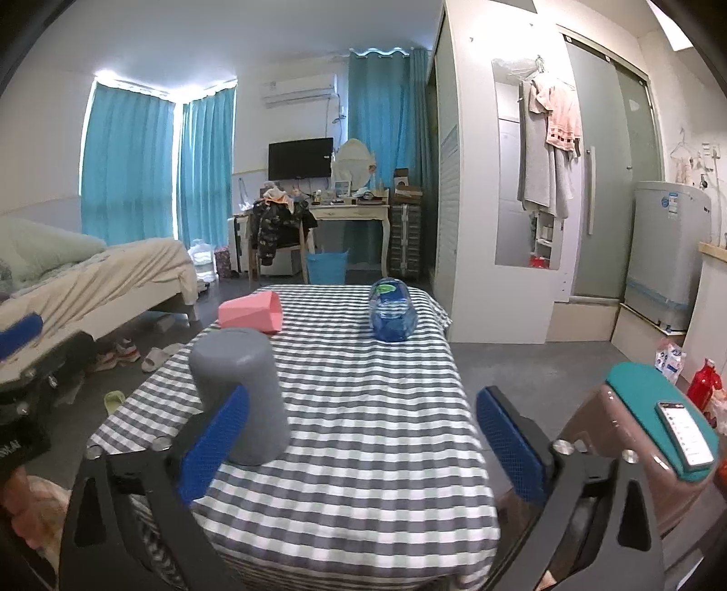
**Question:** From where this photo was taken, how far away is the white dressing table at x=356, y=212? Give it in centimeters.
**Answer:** 235.5 centimeters.

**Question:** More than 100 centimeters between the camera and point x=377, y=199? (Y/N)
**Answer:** Y.

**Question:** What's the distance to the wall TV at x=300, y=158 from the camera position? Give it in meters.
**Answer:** 2.575 meters.

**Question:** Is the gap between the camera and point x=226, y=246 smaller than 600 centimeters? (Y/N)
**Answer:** Y.

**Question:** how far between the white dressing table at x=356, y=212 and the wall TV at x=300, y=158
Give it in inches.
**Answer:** 37.2 inches.

